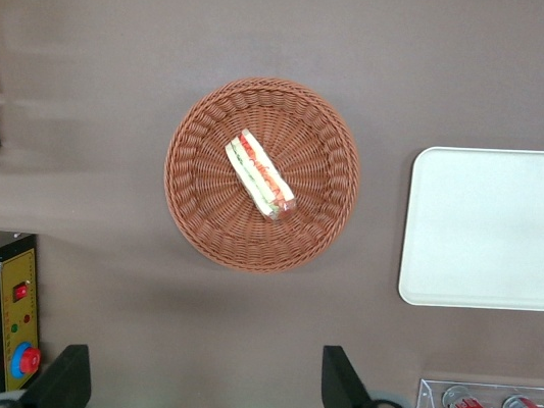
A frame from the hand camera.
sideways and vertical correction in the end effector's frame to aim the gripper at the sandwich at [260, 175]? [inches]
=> right 1.8 / up 2.1
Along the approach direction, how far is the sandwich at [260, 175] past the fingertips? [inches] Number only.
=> 15.8
